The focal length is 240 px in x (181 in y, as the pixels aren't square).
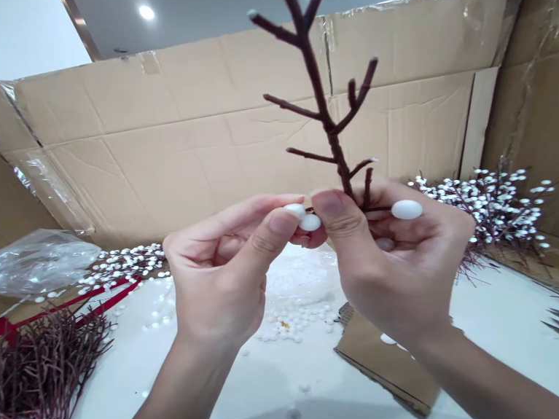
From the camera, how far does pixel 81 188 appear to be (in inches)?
23.81

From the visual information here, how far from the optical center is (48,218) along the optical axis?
2.075 ft

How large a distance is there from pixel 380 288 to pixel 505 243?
1.943ft

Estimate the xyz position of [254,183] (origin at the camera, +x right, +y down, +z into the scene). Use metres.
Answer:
(-0.068, -0.093, 0.629)

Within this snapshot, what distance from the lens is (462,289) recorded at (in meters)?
0.396

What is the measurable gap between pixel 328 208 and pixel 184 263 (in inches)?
3.18

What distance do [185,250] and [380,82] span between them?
0.629 m

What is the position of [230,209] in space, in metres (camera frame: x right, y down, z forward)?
(-0.024, 0.000, 0.114)

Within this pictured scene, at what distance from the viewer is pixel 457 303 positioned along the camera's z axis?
0.366 m

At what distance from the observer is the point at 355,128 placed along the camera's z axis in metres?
0.583

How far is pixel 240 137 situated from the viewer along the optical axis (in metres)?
0.571

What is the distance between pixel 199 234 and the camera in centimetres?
11.8

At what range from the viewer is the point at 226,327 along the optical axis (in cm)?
10.8

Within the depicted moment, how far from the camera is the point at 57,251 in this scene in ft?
1.777

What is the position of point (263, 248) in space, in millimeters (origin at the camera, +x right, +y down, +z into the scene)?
(-7, 24, 106)
